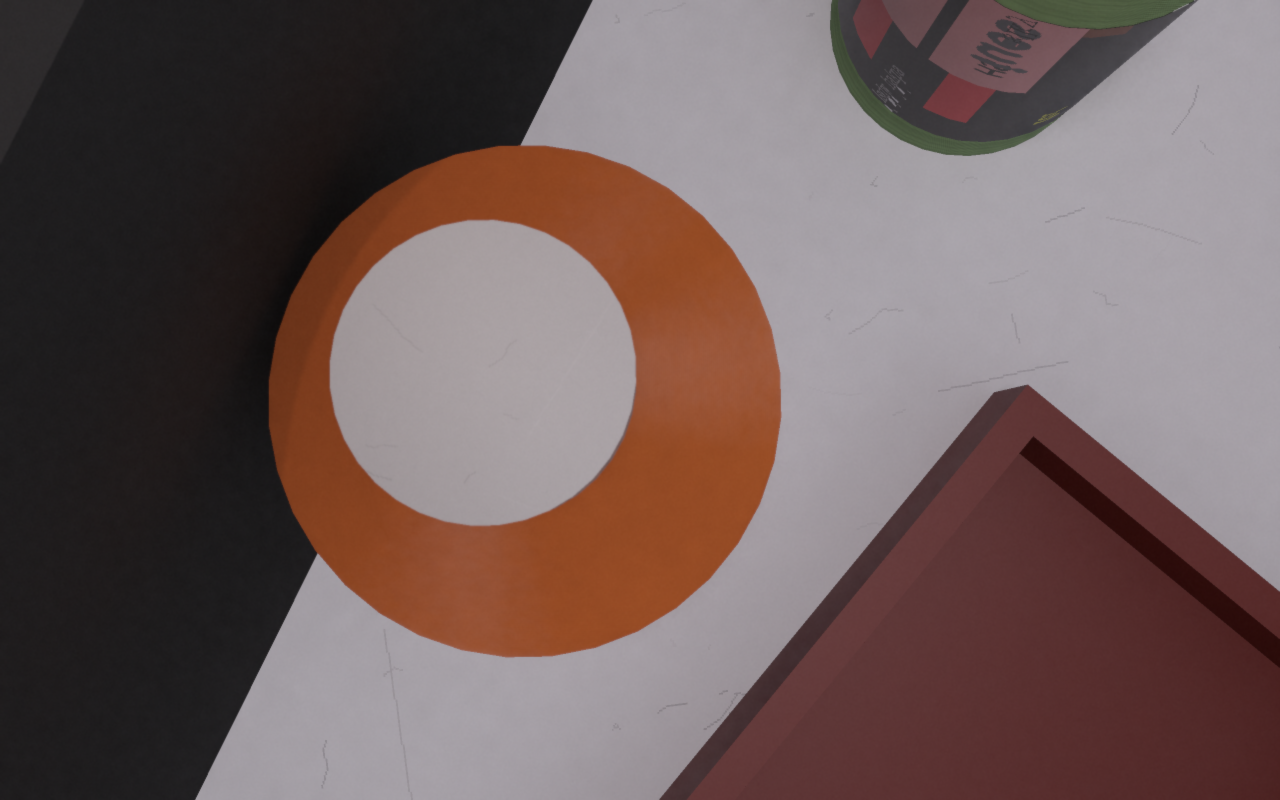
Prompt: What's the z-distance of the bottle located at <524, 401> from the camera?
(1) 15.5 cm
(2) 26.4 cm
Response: (1) 15.5 cm

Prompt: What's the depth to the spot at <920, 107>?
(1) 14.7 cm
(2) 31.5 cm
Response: (2) 31.5 cm

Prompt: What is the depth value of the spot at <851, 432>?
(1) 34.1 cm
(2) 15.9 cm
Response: (1) 34.1 cm

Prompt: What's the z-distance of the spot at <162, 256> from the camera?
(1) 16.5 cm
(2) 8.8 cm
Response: (1) 16.5 cm

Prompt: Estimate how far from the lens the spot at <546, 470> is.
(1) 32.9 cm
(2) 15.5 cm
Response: (2) 15.5 cm

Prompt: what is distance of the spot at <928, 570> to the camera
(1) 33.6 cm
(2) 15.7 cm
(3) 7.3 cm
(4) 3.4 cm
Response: (1) 33.6 cm

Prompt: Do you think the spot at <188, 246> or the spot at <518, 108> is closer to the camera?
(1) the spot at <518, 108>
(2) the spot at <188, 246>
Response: (2) the spot at <188, 246>

